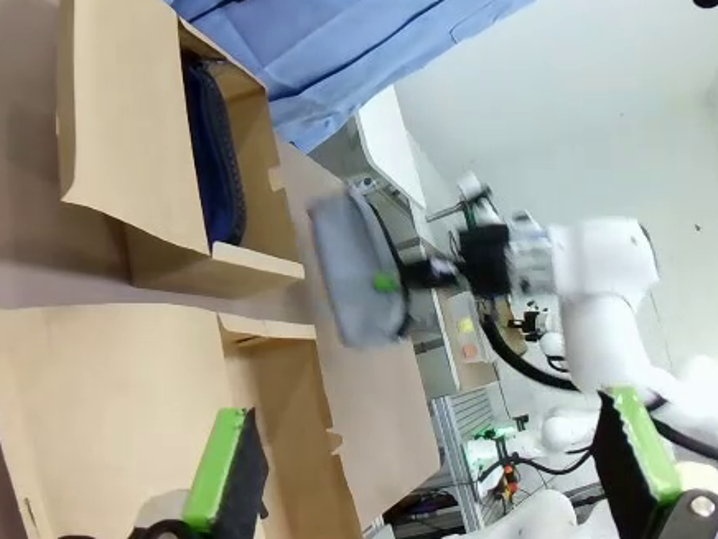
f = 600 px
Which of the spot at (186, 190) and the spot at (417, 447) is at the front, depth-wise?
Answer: spot at (186, 190)
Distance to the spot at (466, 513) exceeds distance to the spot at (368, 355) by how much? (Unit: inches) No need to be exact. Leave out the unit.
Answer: 40
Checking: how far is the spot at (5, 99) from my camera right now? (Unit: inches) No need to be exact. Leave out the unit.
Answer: 16
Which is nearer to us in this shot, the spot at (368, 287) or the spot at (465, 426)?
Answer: spot at (368, 287)
